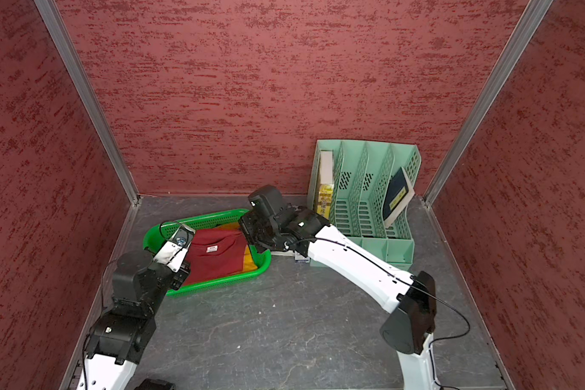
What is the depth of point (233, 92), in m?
0.933
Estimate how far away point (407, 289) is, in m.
0.500
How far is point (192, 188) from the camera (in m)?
1.248
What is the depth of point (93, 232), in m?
0.996
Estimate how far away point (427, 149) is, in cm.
109.9
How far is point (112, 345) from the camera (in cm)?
47.1
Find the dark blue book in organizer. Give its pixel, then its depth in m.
(399, 191), 1.047 m
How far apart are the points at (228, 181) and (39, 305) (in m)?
0.718
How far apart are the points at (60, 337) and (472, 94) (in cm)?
138.4
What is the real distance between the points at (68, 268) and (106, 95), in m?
0.530
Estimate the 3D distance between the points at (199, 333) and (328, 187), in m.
0.563
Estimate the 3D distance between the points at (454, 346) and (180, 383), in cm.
76.1
